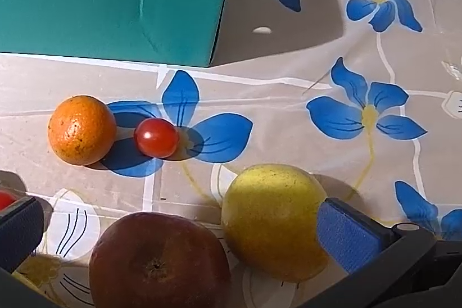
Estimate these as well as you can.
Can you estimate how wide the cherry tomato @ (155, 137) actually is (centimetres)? 2.7 centimetres
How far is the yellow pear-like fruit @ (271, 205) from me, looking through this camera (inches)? 8.1 inches
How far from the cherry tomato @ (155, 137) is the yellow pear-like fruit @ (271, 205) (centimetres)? 8.3 centimetres
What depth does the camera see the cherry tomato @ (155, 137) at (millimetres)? 253 millimetres
